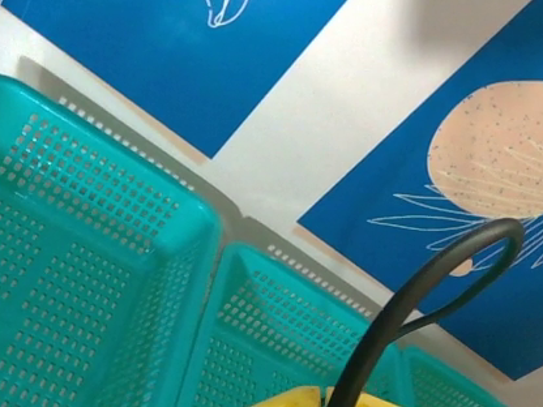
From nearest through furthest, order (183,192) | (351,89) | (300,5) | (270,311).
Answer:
(300,5)
(351,89)
(183,192)
(270,311)

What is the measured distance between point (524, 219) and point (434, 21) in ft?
0.832

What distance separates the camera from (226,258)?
1.738 feet

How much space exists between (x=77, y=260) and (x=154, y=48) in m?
0.229

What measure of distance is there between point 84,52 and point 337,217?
0.323 meters

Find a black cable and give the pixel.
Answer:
(383, 329)

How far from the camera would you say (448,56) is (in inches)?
19.11

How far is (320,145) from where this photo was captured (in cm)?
55.8

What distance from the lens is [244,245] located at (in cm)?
56.2

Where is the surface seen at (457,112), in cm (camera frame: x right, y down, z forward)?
(19.0, -9.3, 51.3)

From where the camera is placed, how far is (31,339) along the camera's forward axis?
0.462 m

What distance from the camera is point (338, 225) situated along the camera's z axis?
0.611 metres

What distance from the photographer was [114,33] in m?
0.526

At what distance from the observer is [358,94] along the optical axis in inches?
20.48

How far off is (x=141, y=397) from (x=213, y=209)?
0.731ft

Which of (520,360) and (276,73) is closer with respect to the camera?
(276,73)

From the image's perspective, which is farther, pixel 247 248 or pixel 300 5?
pixel 247 248

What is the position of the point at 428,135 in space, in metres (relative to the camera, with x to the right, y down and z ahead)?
(0.166, -0.072, 0.532)
